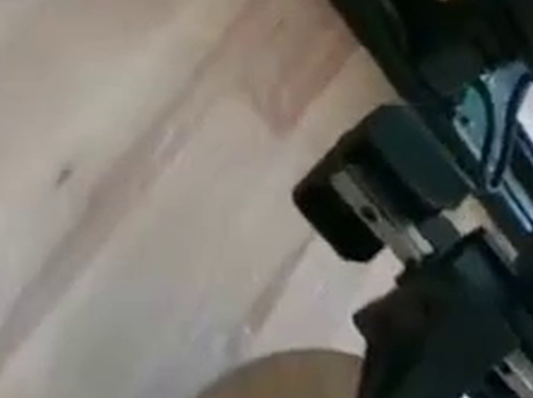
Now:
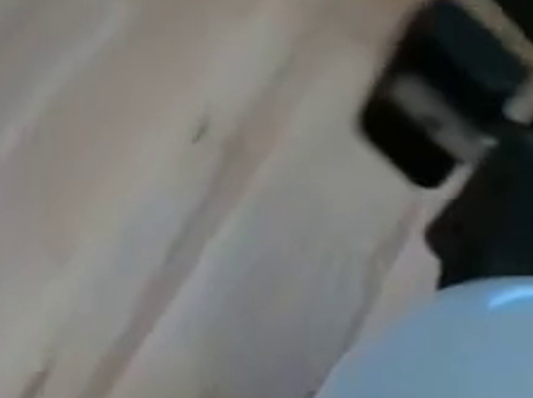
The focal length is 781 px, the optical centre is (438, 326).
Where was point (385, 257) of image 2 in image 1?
[253, 322]
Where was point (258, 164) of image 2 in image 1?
[125, 214]
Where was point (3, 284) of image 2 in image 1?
out of view
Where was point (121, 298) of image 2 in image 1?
out of view
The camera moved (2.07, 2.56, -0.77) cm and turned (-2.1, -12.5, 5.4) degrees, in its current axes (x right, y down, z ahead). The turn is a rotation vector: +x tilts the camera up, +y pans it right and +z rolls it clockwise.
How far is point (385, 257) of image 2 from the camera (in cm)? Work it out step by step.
Match in image 1: (253, 322)
Lens distortion: small
With the camera's turn undone = (253, 322) rotated by (2.1, 12.5, -5.4) degrees = (426, 303)
Shift in y = 303 - 257 = 46 px
Pixels from centre = 303 - 326 = -23 px
Depth = (focal length * move down - pixels from centre * move ahead) / shift = (781 * 2.56 - (-23) * (-0.77)) / 46 = (1999.36 - 17.71) / 46 = 1981.65 / 46 = 43.1 cm
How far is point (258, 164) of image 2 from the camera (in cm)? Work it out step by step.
Match in image 1: (125, 214)
Lens distortion: small
With the camera's turn undone = (125, 214) rotated by (2.1, 12.5, -5.4) degrees = (299, 213)
Shift in y = 213 - 164 = 49 px
Pixels from centre = 213 - 326 = -113 px
Depth = (focal length * move down - pixels from centre * move ahead) / shift = (781 * 2.56 - (-113) * (-0.77)) / 49 = (1999.36 - 87.01) / 49 = 1912.35 / 49 = 39.0 cm
